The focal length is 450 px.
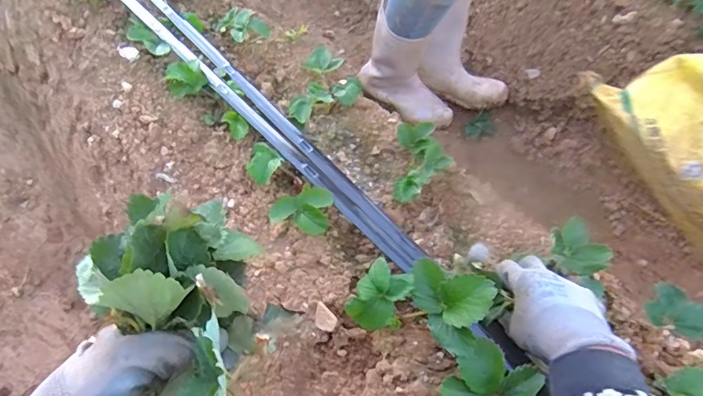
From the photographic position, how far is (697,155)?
64.6 cm

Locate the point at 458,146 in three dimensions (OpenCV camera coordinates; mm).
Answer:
(241, -117, 1052)

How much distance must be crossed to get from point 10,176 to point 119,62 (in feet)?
1.413

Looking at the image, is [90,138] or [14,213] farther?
[14,213]

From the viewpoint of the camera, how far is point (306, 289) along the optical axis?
0.527m

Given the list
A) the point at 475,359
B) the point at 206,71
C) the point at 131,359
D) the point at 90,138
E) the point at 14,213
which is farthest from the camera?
the point at 14,213

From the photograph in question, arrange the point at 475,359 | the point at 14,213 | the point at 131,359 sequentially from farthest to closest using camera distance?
the point at 14,213 → the point at 475,359 → the point at 131,359

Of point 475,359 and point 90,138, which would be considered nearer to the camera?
point 475,359

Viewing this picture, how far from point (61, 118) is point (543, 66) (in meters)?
0.963

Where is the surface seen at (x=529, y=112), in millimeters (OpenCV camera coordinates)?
(393, -190, 1041)

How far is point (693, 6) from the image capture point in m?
0.887

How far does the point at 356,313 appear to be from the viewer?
0.471 meters

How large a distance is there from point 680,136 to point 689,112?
0.038m

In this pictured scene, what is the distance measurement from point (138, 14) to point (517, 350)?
31.05 inches

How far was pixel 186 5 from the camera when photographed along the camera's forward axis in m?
0.830

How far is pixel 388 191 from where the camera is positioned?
0.619 meters

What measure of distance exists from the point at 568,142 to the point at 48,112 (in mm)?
1060

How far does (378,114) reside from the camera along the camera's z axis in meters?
0.693

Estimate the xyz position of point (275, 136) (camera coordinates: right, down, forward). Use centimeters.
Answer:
(-10.6, -8.4, 62.0)

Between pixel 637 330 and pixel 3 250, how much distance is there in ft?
3.355

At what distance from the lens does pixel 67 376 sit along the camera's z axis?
24.9 centimetres

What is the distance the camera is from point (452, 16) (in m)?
0.971

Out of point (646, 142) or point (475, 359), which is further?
point (646, 142)
